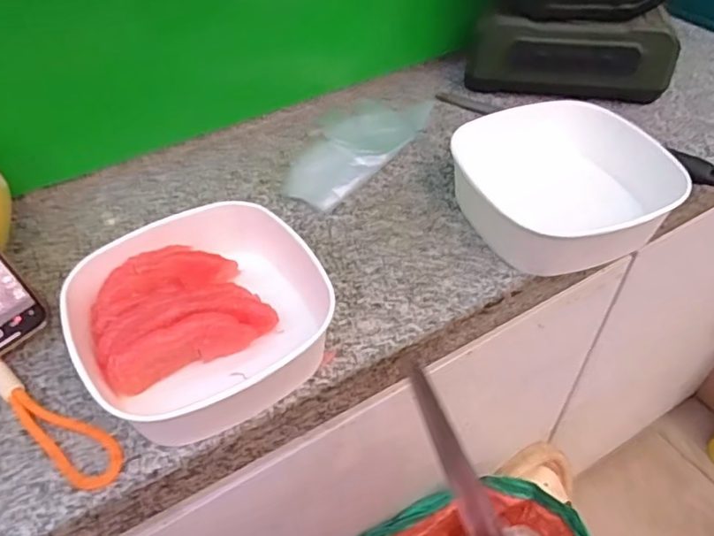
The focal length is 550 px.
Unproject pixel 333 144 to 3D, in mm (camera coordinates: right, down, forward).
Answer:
(-24, -122, 548)

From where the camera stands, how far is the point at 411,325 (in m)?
0.411

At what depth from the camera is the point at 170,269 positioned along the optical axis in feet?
1.293

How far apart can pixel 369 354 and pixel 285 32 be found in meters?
0.516

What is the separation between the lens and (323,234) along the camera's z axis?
480mm

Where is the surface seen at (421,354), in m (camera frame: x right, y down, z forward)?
(0.049, 0.065, 0.419)

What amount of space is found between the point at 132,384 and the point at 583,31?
54.4 centimetres

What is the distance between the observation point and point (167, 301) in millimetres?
372

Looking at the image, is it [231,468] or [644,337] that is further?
[644,337]

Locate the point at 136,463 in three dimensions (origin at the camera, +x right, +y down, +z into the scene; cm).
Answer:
(-13.8, 12.2, 34.2)

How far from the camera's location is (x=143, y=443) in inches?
13.82

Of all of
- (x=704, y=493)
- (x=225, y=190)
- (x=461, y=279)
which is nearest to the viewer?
(x=461, y=279)

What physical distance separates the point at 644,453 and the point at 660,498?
88 millimetres

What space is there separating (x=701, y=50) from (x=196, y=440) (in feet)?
2.386

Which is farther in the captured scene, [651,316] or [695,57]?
[651,316]

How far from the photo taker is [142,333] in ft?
1.141

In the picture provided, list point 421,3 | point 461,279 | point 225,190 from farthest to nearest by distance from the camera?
point 421,3 → point 225,190 → point 461,279

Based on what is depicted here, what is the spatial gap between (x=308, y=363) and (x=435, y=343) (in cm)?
10.0

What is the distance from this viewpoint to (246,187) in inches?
20.63

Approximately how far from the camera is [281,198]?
1.685ft

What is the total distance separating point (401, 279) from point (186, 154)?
0.272 m

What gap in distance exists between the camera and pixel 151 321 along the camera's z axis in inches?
14.03

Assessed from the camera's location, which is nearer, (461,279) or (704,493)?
(461,279)
